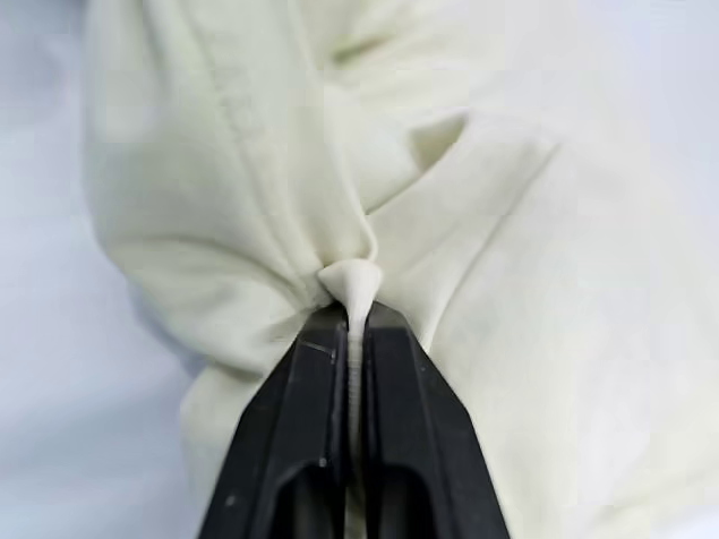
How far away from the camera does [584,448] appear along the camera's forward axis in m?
0.08

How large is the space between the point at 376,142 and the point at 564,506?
10.3 centimetres

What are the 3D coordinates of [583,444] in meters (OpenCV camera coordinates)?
(0.056, 0.044, 0.084)

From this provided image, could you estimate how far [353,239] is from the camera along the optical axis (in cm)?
9.4

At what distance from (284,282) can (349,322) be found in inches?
0.97

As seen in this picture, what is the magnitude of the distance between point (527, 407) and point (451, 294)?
0.03 meters

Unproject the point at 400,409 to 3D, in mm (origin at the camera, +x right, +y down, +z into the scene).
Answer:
(7, 25, 60)

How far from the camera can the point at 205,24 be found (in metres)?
0.09

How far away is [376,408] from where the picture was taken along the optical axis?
60mm

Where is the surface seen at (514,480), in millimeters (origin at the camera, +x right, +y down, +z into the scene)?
(35, 48, 76)

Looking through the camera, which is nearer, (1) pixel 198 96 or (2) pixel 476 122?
(1) pixel 198 96

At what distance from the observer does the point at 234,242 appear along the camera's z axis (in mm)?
90

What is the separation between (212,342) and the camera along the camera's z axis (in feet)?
0.29

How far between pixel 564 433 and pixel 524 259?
45mm

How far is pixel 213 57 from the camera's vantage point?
0.08 meters

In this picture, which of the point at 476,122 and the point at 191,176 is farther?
the point at 476,122

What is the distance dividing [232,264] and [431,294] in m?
0.05

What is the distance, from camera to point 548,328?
8.9 cm

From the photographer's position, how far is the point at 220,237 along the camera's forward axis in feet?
0.29

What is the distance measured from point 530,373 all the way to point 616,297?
37 millimetres
